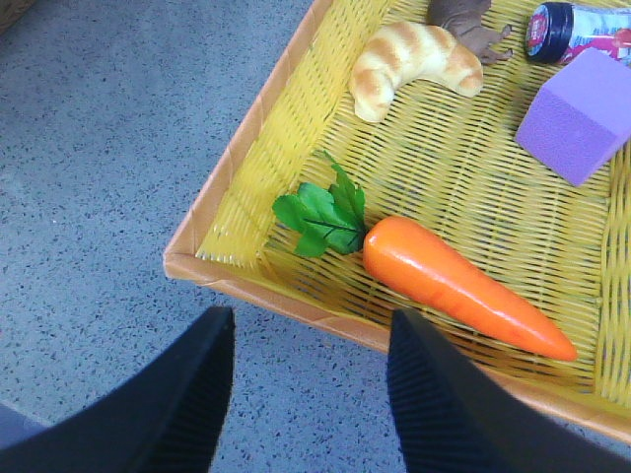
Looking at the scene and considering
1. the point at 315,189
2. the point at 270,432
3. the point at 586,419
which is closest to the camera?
the point at 586,419

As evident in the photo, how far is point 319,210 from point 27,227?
198mm

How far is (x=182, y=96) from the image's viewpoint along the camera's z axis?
38.6 cm

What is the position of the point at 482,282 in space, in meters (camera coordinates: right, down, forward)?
(0.100, 0.034, 0.286)

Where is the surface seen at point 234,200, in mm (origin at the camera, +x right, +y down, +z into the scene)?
(-44, -14, 274)

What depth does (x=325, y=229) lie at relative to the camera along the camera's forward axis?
30.2 cm

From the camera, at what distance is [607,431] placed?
0.218m

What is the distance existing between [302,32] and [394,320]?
261mm

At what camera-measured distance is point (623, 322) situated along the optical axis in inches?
11.74

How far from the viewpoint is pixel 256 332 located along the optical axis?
0.302m

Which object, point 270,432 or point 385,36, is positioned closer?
point 270,432

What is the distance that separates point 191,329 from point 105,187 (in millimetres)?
280

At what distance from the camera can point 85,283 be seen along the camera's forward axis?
1.024 feet

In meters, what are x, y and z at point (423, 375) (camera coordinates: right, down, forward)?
(0.020, 0.026, 0.086)

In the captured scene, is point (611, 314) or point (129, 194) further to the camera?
point (129, 194)

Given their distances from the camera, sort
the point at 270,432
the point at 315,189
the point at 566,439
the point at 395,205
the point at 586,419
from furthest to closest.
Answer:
the point at 395,205, the point at 315,189, the point at 270,432, the point at 586,419, the point at 566,439

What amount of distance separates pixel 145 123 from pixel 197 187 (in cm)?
7.1

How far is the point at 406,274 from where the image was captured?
0.284 m

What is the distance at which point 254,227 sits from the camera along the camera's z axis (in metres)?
0.297

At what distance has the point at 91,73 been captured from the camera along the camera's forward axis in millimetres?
389

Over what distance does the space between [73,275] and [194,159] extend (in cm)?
11.5

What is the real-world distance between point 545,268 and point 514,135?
0.375 ft

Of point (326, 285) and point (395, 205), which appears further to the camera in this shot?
point (395, 205)
